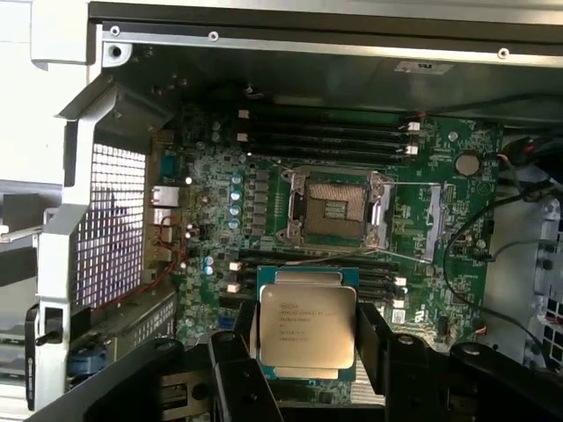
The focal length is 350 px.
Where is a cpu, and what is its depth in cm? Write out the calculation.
Position in the image: (305, 328)
Opposite edges: (301, 377), (304, 267)
Apparent size = √((304 - 301)² + (377 - 267)²) = 110 px
Actual size ≈ 4.4 cm
Depth = focal length · actual size / apparent size = 350 · 4.4 / 110 = 14.0 cm
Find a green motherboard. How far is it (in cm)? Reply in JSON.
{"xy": [208, 224], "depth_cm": 33.2}
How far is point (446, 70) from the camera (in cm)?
20.6
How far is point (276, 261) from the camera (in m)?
0.326
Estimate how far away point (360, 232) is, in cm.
31.8
